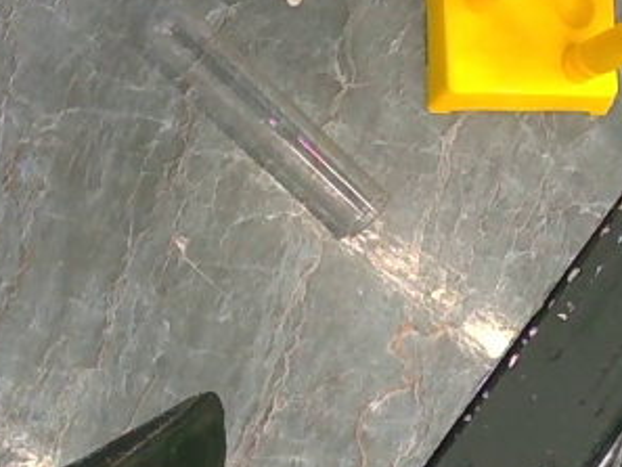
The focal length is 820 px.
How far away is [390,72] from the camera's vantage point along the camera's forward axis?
316mm

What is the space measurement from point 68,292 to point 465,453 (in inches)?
6.22

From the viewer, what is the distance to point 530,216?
32.6 centimetres

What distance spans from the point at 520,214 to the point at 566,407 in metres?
0.082

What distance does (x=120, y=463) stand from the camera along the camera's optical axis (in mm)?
110

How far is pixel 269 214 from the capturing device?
305mm

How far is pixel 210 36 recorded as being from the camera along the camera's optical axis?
304mm

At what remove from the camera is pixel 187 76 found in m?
0.301

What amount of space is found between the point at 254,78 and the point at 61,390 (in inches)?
4.98

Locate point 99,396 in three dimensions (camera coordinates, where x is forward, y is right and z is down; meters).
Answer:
(0.291, -0.071, 0.056)

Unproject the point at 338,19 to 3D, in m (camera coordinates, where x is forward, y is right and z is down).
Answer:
(0.313, 0.011, -0.078)

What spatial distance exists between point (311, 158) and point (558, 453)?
15.5 centimetres

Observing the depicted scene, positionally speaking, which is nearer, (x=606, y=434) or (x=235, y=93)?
(x=235, y=93)

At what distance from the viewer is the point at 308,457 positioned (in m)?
0.304

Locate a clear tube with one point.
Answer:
[262,122]

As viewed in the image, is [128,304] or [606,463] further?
[606,463]

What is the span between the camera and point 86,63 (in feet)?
0.969

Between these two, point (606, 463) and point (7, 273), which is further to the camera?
point (606, 463)
